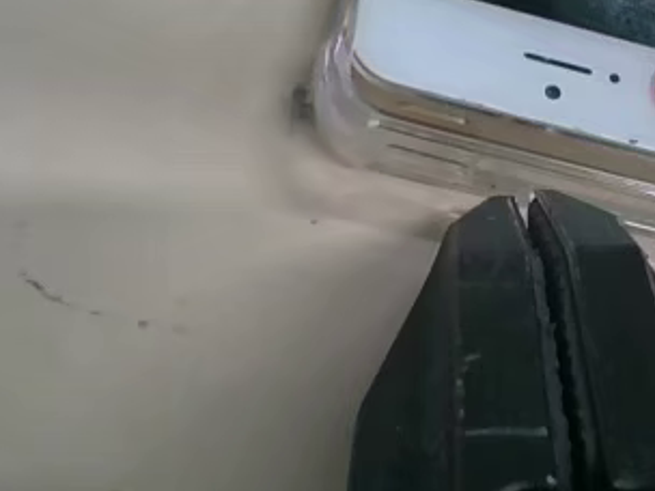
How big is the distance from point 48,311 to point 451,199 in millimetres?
50

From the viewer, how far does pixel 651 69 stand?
10.9cm

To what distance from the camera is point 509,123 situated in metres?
0.107

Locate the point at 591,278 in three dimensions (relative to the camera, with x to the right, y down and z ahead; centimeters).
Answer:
(2.3, 0.3, 7.2)

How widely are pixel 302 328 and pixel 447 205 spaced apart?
0.079 feet

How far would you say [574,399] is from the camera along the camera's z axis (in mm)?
63

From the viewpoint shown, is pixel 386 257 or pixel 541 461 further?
pixel 386 257

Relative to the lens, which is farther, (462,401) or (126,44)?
(126,44)

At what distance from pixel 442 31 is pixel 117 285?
0.052 meters

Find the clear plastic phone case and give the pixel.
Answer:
(335,87)

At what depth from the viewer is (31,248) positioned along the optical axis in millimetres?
105

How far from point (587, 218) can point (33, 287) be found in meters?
0.064

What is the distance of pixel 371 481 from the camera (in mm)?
62

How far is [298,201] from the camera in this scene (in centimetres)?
10.7

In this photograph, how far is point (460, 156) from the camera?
108 mm

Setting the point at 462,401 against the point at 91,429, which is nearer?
the point at 462,401

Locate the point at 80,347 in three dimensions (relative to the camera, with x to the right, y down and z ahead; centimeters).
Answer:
(-2.7, 1.1, 10.1)

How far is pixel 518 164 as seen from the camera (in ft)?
0.354
